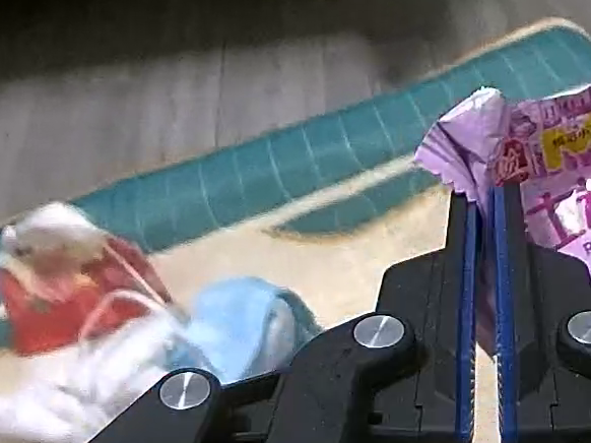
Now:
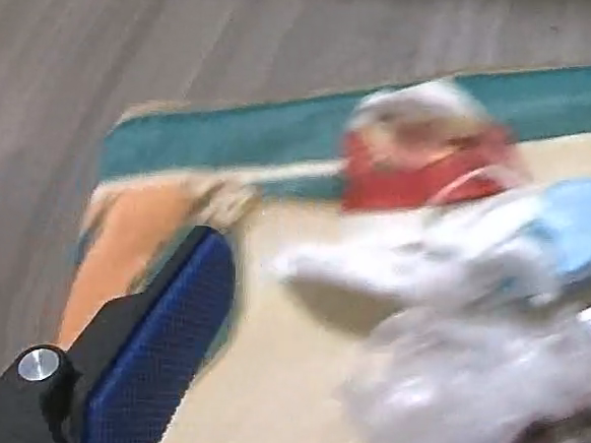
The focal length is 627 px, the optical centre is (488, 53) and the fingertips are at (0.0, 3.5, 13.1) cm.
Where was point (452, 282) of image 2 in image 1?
[100, 424]
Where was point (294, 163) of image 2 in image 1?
out of view
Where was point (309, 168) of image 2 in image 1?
out of view
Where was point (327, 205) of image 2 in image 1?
[6, 351]
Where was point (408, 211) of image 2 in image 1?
[67, 348]
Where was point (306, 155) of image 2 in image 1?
out of view
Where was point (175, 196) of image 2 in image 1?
out of view
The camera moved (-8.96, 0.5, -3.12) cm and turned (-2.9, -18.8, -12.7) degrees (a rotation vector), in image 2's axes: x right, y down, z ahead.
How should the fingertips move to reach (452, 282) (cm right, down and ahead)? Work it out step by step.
In image 1: (100, 424)
Lens distortion: too large to triangulate
Estimated depth ≈ 24.1 cm
Right of the camera ≈ -1.5 cm
Down from the camera ≈ 9.2 cm
Offset = (right, down, depth) - fingertips = (-1.5, 9.2, 24.1) - (0.0, 3.5, 13.1) = (-1.5, 5.7, 11.0) cm
Would closing now pinch that exact spot? no
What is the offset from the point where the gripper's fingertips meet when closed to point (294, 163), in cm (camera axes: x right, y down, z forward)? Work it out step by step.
In image 1: out of view, so can't triangulate
Estimated depth ≈ 32.7 cm
Right of the camera ≈ -10.6 cm
Down from the camera ≈ 6.0 cm
Offset = (right, down, depth) - fingertips = (-10.6, 6.0, 32.7) - (0.0, 3.5, 13.1) = (-10.6, 2.5, 19.6) cm
Would closing now pinch that exact spot? no
